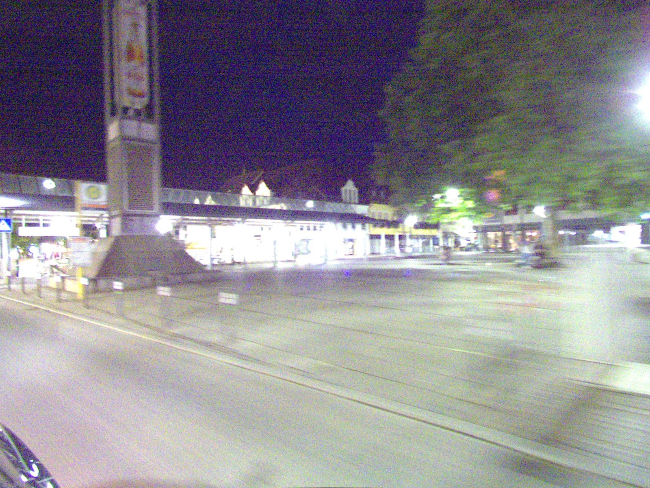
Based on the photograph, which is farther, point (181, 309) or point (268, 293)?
point (268, 293)

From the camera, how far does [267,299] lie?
11.3m

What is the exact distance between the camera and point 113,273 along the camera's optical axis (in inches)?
592

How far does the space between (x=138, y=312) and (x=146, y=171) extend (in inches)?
364

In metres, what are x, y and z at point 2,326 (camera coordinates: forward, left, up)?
(8.65, 6.76, -1.68)

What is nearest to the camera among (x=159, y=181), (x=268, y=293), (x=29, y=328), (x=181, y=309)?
(x=29, y=328)

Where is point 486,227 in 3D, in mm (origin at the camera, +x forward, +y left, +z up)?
(54612, -22026, 2150)

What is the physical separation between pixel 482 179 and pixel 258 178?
1969 inches

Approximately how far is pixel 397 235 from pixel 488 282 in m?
46.7

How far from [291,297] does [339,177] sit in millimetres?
48456

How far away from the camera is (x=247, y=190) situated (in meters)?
56.5

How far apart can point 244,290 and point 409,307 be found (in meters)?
6.21

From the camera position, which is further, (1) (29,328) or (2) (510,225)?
(2) (510,225)

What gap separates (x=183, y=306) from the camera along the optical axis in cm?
1049

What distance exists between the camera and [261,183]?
5385cm

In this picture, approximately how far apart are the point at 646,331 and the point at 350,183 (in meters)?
48.2

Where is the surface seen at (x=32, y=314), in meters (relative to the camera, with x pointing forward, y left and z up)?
(10.31, 7.31, -1.72)

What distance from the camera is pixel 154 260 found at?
647 inches

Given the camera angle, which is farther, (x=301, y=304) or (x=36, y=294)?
(x=36, y=294)

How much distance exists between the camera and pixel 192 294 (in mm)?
13144

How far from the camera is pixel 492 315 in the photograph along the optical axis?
8074 millimetres

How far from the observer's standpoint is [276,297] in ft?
38.4

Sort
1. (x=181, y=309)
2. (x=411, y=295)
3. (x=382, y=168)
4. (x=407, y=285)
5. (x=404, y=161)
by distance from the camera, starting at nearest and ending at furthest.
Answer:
(x=181, y=309) → (x=411, y=295) → (x=407, y=285) → (x=404, y=161) → (x=382, y=168)
